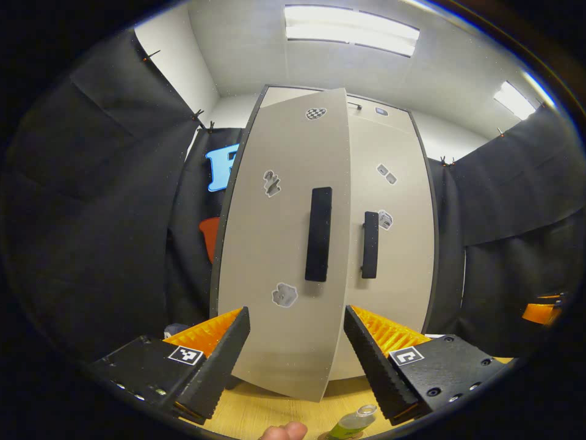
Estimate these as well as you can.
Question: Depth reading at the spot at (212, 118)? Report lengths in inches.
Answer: Depth: 59.4 inches.

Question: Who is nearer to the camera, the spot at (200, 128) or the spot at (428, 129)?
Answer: The spot at (200, 128) is nearer.

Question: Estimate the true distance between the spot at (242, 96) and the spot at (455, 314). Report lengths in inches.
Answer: The distance is about 106.6 inches.

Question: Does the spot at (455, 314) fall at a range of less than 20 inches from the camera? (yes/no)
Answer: No

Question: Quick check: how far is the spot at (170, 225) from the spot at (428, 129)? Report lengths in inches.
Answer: They're about 90.3 inches apart.

